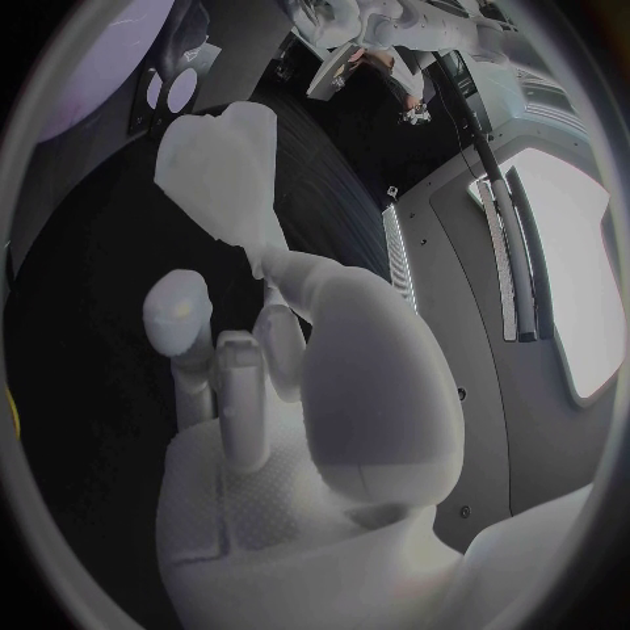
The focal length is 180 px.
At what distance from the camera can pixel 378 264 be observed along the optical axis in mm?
1786

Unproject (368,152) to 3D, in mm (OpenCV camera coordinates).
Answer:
(900, -2023, 2237)

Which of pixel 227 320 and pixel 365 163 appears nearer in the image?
pixel 227 320

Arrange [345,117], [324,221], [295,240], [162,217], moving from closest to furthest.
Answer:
[162,217] < [295,240] < [324,221] < [345,117]

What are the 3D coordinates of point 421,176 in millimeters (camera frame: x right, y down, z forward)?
(1862, -1847, 2261)

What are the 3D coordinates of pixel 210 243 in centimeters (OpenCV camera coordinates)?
(-38.0, -21.6, 58.9)

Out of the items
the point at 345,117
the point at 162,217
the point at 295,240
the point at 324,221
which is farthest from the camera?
the point at 345,117

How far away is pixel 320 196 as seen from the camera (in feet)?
4.294

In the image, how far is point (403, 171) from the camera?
2.299m

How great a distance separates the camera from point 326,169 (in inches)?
61.71

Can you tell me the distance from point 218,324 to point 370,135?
2.923 m

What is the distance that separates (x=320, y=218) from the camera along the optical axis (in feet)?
3.939

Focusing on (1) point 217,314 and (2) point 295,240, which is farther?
(2) point 295,240

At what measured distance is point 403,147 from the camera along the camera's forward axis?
2.055 m

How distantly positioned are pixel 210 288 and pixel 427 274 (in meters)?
1.909

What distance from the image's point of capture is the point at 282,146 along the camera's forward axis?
1147 millimetres

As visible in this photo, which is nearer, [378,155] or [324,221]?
[324,221]

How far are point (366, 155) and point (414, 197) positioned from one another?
91.6 centimetres

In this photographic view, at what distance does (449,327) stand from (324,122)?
2.675 m

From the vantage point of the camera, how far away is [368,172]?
8.021 ft

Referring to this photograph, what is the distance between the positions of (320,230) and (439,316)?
1193 mm

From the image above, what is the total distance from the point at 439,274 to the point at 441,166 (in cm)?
192.9

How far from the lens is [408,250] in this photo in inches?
76.78
